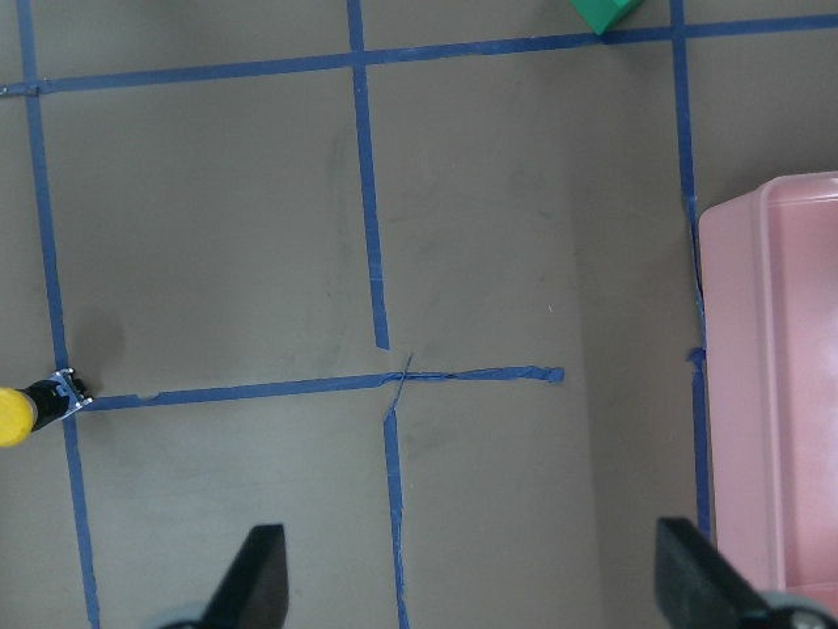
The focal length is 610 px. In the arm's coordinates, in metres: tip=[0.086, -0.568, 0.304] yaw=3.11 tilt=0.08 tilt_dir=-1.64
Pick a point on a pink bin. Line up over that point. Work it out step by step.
Pink bin: pixel (769, 540)
Spot straight below the gripper: (438, 385)
Offset right in the image ≈ 0.205 m
Offset up in the image ≈ -0.091 m
Image right, in the arm's axes = (cos(yaw), sin(yaw)) = (cos(3.11), sin(3.11)) = (-1.000, 0.032)
Image up, in the arm's axes = (-sin(yaw), cos(yaw)) = (-0.032, -1.000)
Move = offset right · image right + offset up · image up = 0.205 · (-1.000, 0.032) + (-0.091) · (-0.032, -1.000) = (-0.202, 0.098) m
Target = tip + move = (0.086, -0.568) + (-0.202, 0.098) = (-0.116, -0.470) m
Distance to move = √((-0.202)² + 0.098²) = 0.225 m
Lined up before the move (within 0.02 m)? 0.225 ≥ 0.02, so no
